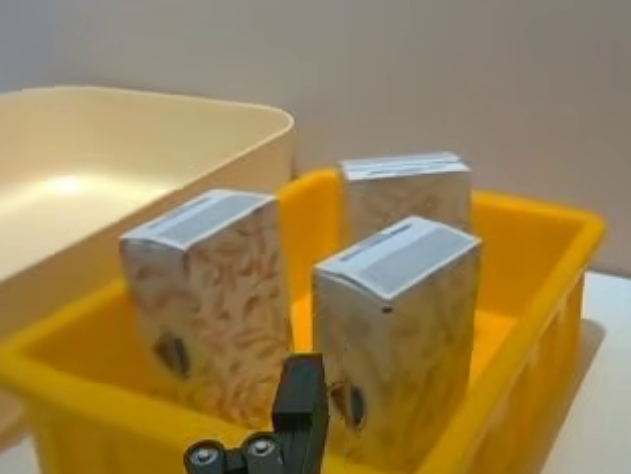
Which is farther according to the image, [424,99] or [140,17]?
[140,17]

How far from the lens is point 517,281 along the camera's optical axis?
433 millimetres

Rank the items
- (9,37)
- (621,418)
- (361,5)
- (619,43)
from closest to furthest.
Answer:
(621,418) → (619,43) → (361,5) → (9,37)

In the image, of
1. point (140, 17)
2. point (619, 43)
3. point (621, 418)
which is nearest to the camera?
point (621, 418)

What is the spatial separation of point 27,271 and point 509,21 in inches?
12.03

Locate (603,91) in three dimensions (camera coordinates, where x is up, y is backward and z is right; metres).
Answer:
(0.089, -0.462, 0.175)

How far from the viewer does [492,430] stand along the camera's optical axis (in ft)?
0.963

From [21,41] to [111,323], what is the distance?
1.454 feet

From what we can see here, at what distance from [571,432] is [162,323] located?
0.620ft

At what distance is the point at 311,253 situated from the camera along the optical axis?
47.9cm

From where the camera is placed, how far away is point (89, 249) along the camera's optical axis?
0.385 metres

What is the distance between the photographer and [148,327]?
13.17 inches

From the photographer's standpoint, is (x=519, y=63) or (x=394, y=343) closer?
(x=394, y=343)

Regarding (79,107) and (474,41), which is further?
(79,107)

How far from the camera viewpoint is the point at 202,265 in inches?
12.46

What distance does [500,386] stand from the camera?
0.271m

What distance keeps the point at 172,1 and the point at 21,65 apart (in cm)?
18.5

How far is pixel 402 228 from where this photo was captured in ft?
1.016

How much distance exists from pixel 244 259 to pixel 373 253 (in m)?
0.070

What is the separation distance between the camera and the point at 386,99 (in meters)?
0.543

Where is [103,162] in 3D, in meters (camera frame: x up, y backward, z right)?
(0.061, -0.673, -0.168)

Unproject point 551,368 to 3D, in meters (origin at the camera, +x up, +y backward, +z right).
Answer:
(-0.063, -0.369, 0.113)

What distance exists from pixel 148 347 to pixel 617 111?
30.5 centimetres
